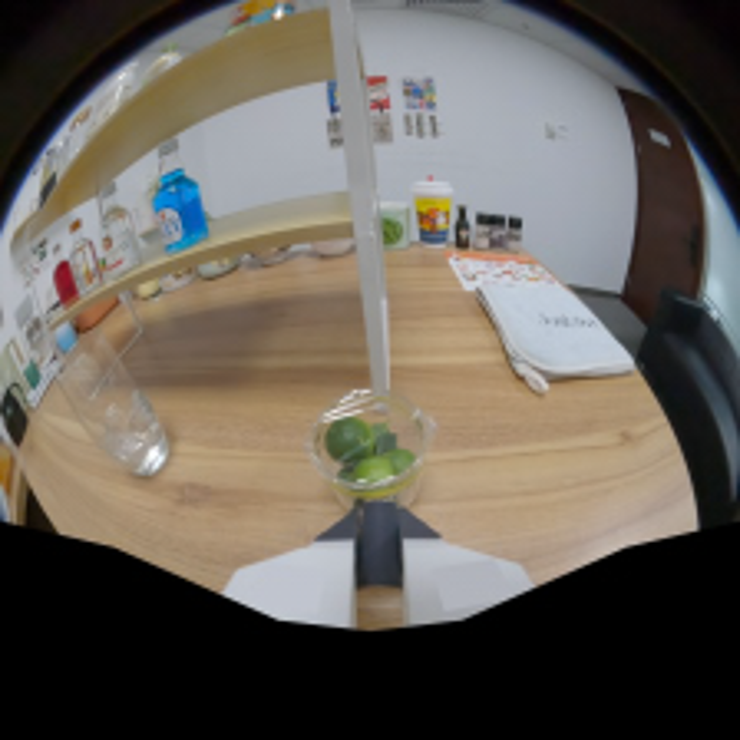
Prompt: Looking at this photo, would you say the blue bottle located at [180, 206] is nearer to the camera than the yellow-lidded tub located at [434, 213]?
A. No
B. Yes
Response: B

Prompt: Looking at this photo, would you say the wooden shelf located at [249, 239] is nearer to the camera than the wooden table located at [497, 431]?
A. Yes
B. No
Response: A

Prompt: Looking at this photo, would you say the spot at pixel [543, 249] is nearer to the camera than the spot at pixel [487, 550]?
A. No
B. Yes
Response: A

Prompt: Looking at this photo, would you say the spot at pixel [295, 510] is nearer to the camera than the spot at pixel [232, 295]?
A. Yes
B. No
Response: A

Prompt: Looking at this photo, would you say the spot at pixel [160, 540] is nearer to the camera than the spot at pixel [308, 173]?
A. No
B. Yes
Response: B

